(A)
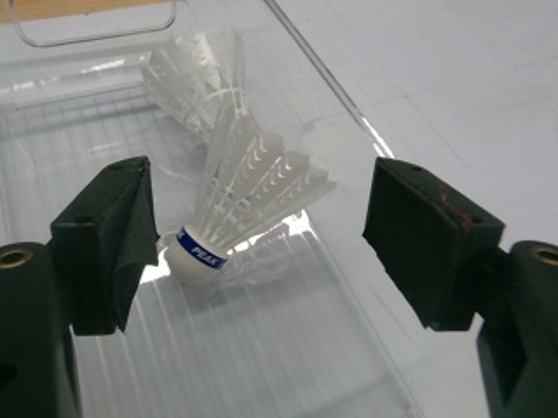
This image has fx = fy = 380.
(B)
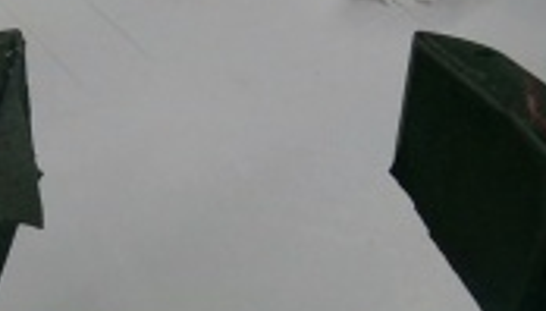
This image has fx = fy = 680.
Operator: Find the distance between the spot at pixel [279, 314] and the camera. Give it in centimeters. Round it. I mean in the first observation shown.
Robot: 19
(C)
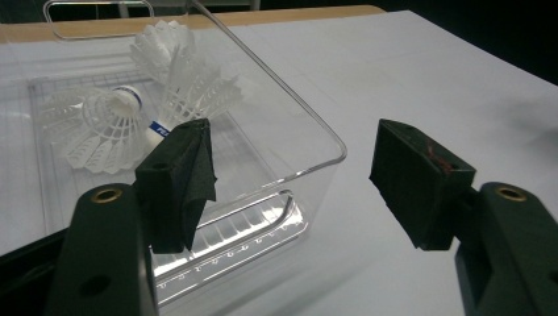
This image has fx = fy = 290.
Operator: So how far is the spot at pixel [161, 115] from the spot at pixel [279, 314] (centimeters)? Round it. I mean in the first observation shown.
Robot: 14
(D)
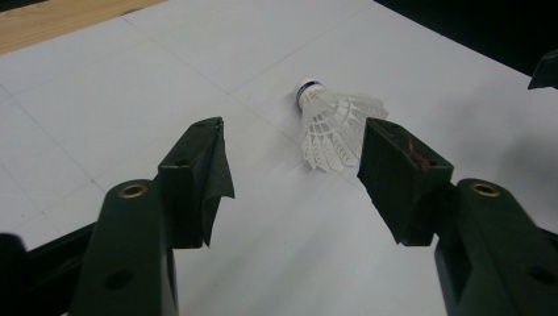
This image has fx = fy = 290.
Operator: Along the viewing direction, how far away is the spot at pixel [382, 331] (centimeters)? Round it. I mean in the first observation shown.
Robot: 19
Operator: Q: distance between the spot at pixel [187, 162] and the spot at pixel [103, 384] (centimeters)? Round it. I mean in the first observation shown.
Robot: 12
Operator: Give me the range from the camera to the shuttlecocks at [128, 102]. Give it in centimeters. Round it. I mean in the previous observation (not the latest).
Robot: 23
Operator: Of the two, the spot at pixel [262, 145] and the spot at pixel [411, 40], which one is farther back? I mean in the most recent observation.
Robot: spot at pixel [411, 40]
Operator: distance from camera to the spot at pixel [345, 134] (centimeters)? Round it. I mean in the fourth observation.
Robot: 23
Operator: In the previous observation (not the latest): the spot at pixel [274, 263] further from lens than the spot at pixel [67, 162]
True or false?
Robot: False.
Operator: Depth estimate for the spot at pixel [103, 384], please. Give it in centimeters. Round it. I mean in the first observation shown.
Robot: 15
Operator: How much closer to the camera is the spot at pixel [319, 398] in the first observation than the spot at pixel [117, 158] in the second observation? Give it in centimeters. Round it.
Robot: 6
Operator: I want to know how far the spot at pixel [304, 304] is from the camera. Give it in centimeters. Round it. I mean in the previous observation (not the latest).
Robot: 17
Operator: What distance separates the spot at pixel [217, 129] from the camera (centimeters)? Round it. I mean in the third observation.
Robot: 26
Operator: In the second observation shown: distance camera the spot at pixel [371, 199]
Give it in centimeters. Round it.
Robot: 25
